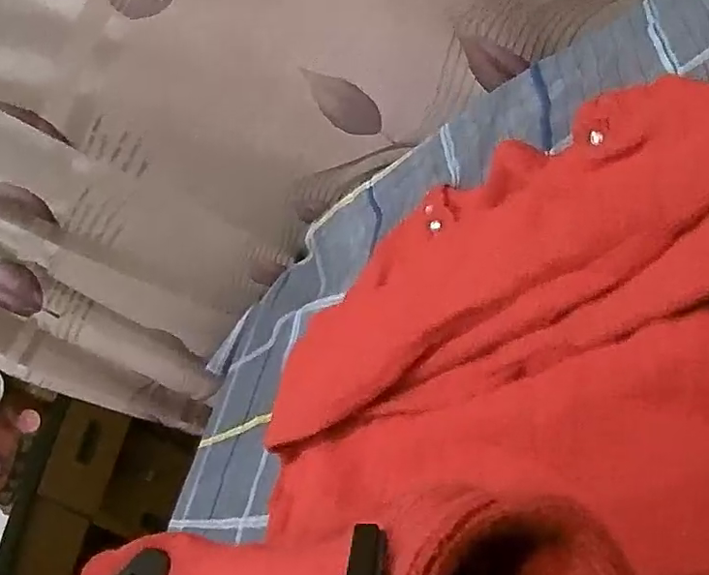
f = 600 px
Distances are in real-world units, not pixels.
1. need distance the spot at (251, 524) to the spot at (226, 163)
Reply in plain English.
Somewhere around 0.368 m.
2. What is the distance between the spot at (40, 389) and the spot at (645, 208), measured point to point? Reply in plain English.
approx 1.308 m
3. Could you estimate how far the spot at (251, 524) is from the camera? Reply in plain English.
About 0.465 m from the camera.
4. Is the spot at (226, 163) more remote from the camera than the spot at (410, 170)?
yes
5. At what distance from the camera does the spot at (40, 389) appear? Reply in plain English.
The depth is 1.203 m.
